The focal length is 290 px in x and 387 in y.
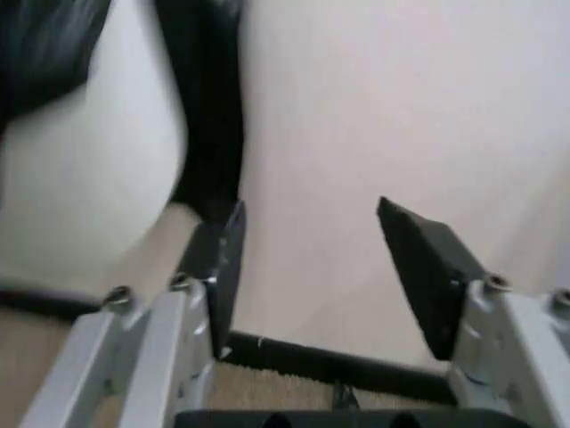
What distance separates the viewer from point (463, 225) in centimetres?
40.3

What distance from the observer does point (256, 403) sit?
1.533 feet

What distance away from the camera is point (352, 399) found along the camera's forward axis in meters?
0.476

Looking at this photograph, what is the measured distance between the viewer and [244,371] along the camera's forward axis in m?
0.500

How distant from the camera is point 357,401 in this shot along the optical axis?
0.480 meters

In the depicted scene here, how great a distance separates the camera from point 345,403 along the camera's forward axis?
1.553 ft

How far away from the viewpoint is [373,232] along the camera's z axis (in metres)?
0.433
